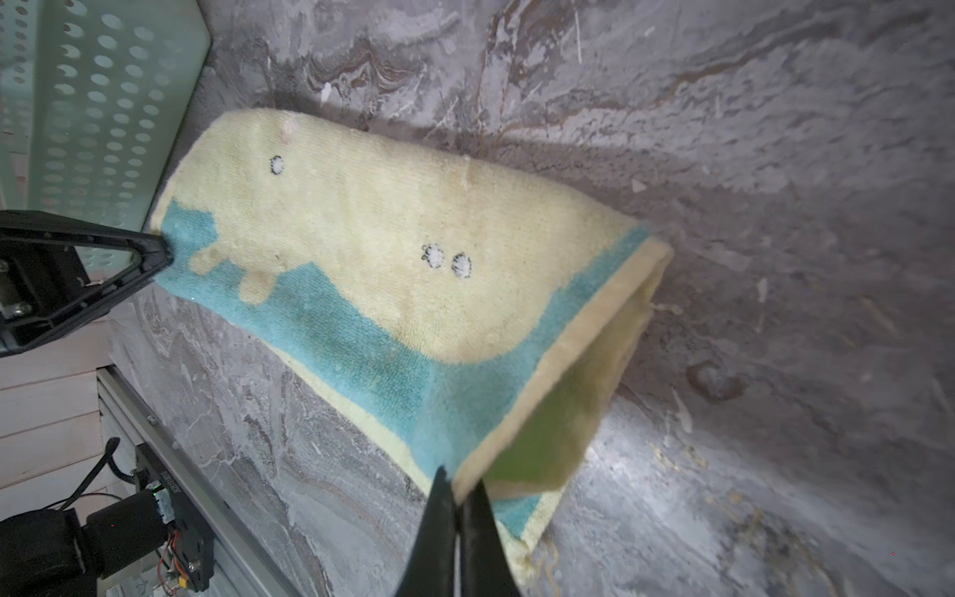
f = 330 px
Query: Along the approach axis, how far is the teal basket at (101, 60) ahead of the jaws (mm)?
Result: 201 mm
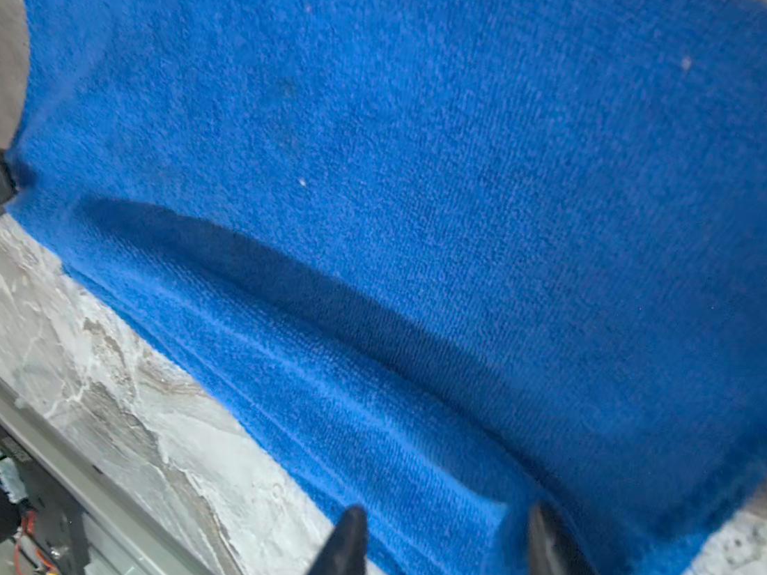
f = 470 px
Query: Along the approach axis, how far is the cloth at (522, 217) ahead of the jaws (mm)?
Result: 29 mm
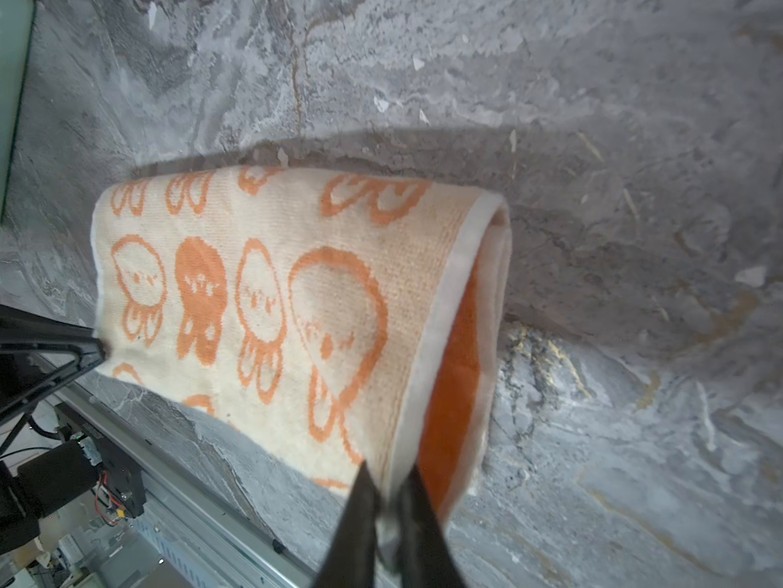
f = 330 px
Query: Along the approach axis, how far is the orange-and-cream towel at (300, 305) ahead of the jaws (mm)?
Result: 44 mm
